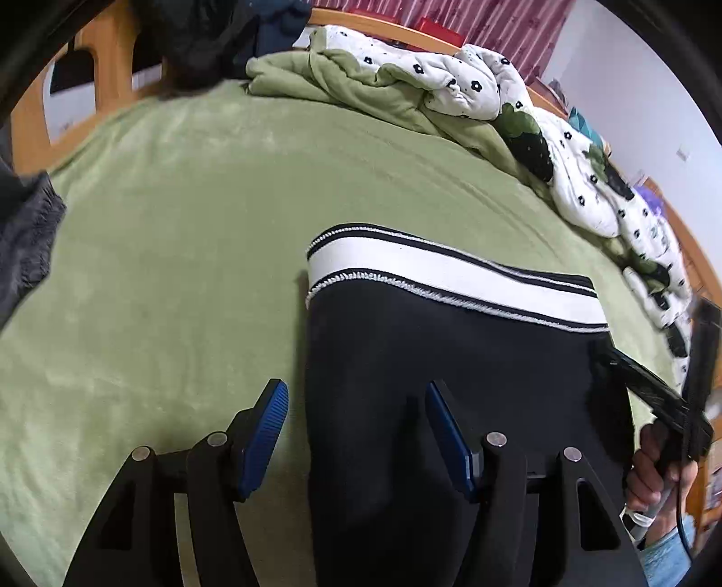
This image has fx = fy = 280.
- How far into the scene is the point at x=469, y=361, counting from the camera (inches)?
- Roughly 6.0in.
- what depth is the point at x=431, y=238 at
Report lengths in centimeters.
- Roughly 28.6cm.
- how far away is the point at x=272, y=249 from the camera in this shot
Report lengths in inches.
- Roughly 8.6in.
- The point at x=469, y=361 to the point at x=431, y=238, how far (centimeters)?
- Roughly 17.2cm.
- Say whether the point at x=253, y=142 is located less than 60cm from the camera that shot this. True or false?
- True.
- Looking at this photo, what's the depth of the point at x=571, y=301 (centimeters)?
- Roughly 20.1cm.
